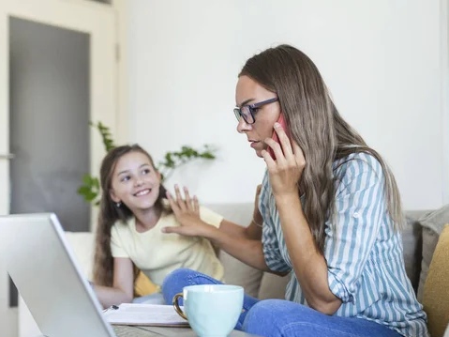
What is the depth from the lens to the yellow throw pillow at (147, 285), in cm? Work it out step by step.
Opposite edges: (134, 288), (159, 288)
Physical size across the view ≈ 9.0 cm
Size in the image = 159 - 134 = 25 px
Focal length ≈ 580 px
Distance = focal length * physical size / size in the image = 580 * 9.0 / 25 = 208.8 cm
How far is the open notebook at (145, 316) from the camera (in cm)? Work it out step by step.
Opposite edges: (103, 317), (186, 320)
Physical size across the view ≈ 15.2 cm
Size in the image = sqrt((186 - 103)^2 + (320 - 317)^2) = 83 px
Distance = focal length * physical size / size in the image = 580 * 15.2 / 83 = 106.2 cm
